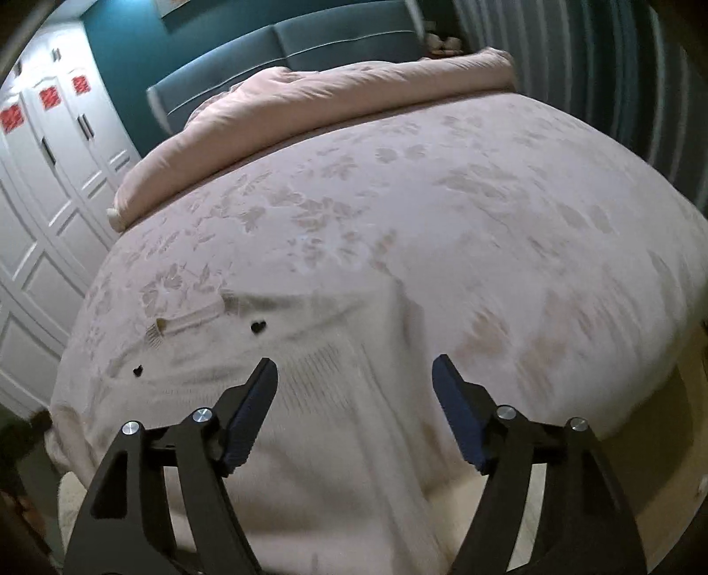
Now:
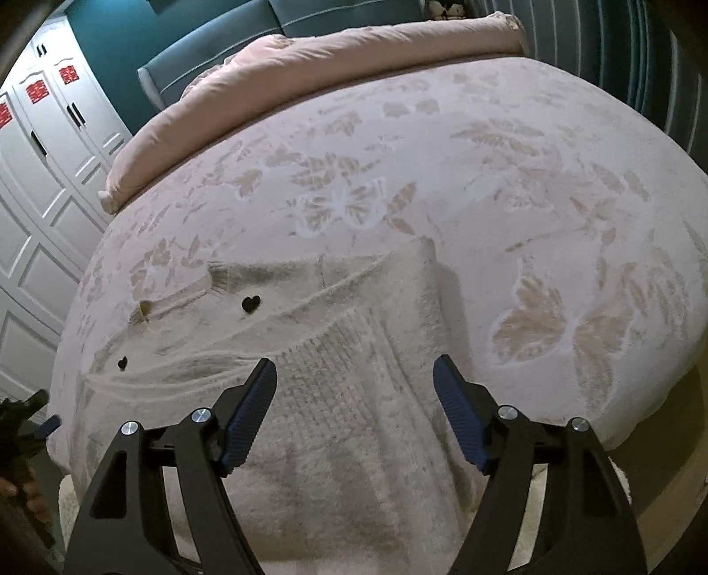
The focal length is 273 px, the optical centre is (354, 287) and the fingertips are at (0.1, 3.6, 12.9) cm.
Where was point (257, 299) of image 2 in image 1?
[264, 324]
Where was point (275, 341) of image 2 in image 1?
[278, 356]
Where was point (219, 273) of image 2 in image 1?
[231, 300]
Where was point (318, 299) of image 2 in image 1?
[313, 326]
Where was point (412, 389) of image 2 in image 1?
[388, 404]
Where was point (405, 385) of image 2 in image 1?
[382, 401]
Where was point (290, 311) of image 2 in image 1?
[291, 334]
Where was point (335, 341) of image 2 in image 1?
[324, 356]
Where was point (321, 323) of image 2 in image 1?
[315, 343]
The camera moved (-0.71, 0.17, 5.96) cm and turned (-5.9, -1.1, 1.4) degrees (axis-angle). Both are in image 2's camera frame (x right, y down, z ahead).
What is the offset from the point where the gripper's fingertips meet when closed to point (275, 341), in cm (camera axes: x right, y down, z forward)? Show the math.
In image 1: (278, 356)
Lens distortion: too large to triangulate
Depth ≈ 19.9 cm
Right of the camera ≈ -6.0 cm
Down from the camera ≈ 4.1 cm
Offset = (right, down, depth) − fingertips = (-6.0, 4.1, 19.9) − (0.1, 3.6, 12.9) = (-6.1, 0.5, 7.0) cm
Is that point where the fingertips would close? no
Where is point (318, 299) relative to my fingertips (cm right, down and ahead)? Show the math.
In image 1: (313, 326)
Lens distortion: small
Corrected for the turn = (313, 326) rotated by (5.9, 1.1, -1.4) degrees = (319, 298)
Disparity in x = 319 − 318 = 1 px, too small to triangulate
Depth ≈ 20.6 cm
Right of the camera = (x − centre x) × depth / focal length = (318 − 354) × 20.6 / 273 = -2.7 cm
Down from the camera = (y − centre y) × depth / focal length = (299 − 287) × 20.6 / 273 = 0.9 cm
Offset = (right, down, depth) − fingertips = (-2.7, 0.9, 20.6) − (0.1, 3.6, 12.9) = (-2.8, -2.7, 7.7) cm
Is that point where the fingertips would close? no
